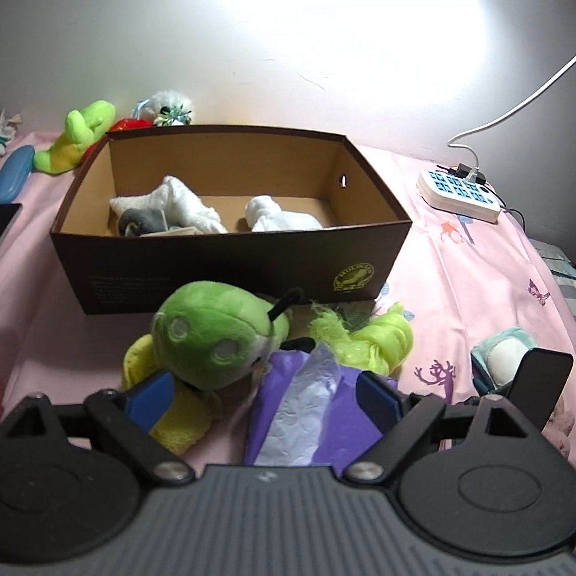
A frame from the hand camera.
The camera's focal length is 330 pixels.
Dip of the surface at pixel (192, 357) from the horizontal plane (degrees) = 60
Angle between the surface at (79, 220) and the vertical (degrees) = 0
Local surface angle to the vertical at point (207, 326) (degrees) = 65
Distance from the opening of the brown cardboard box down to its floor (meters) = 0.110
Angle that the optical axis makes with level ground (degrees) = 48
